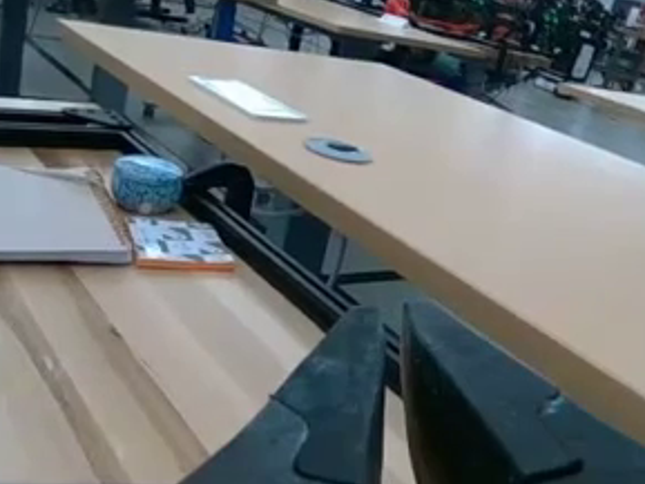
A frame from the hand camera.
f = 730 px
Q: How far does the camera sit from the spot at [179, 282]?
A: 0.534 m
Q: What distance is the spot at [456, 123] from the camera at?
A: 1.125 m
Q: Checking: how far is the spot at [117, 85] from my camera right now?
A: 0.950 m
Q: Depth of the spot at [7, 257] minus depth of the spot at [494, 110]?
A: -0.842 m
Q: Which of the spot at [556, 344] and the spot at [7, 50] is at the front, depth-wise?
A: the spot at [556, 344]
